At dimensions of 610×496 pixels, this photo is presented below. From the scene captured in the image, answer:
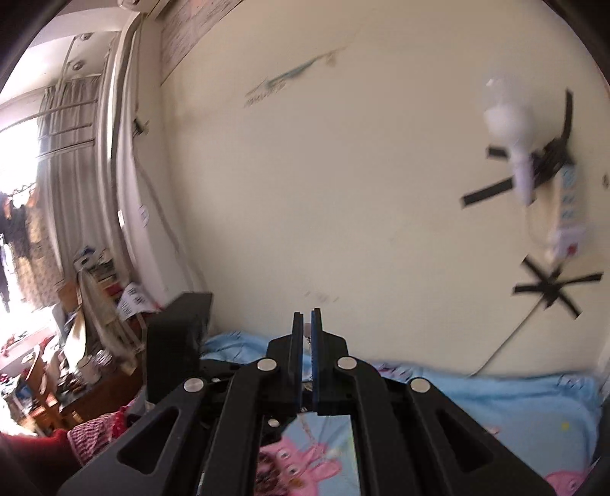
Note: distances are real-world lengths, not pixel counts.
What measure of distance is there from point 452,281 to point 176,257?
2.753 feet

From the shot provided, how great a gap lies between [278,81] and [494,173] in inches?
17.75

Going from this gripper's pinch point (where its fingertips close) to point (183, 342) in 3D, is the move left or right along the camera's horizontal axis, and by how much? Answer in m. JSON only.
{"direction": "left", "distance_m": 0.066}

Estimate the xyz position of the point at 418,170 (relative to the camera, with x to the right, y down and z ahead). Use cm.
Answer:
(17.9, -14.4, 32.9)

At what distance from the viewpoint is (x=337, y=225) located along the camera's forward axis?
450mm

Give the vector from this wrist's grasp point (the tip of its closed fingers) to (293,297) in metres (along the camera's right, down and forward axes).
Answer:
(-0.035, 0.057, 0.462)

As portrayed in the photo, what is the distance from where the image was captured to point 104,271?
4.119ft

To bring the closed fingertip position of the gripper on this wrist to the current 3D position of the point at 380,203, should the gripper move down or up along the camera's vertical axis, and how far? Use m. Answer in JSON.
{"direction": "up", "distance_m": 0.134}

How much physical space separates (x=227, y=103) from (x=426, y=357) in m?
0.77

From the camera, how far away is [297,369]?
0.273ft

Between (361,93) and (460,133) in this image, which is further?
(361,93)

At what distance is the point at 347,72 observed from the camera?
32.1cm

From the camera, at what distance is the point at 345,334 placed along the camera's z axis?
1.758 ft

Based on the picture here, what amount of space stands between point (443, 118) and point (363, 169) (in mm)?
172

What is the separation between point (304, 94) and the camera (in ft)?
1.25

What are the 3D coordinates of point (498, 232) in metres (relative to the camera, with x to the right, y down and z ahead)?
(0.306, -0.043, 0.281)

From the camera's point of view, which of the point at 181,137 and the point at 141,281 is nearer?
the point at 181,137

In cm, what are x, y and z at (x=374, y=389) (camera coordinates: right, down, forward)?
(2.2, 4.2, 6.7)

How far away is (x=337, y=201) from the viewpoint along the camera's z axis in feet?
1.42

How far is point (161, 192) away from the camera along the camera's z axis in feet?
2.29

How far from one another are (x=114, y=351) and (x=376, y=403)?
92.4 centimetres

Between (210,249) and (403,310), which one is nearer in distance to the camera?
(403,310)

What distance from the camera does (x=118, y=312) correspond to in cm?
72.5

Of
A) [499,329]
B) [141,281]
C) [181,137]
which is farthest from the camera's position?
[141,281]

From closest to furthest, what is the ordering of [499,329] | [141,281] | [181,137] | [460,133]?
[460,133]
[499,329]
[181,137]
[141,281]

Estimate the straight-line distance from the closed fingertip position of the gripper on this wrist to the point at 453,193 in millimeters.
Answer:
325

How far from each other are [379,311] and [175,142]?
83.0cm
